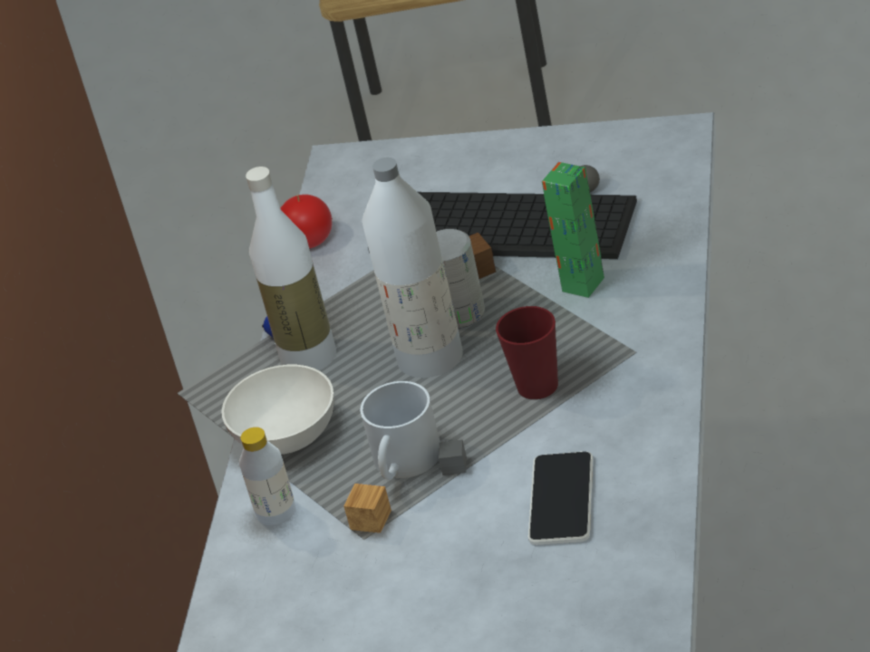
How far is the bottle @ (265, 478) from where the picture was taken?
Approximately 2.80 m.
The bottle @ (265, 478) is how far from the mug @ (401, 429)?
Approximately 0.17 m.
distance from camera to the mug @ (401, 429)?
Approximately 2.82 m.
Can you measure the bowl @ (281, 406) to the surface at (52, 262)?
Approximately 0.50 m.
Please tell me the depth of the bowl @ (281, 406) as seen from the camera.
Approximately 3.00 m.
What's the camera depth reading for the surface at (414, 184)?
Approximately 3.36 m.
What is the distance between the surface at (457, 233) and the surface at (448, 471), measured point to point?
Approximately 0.35 m.
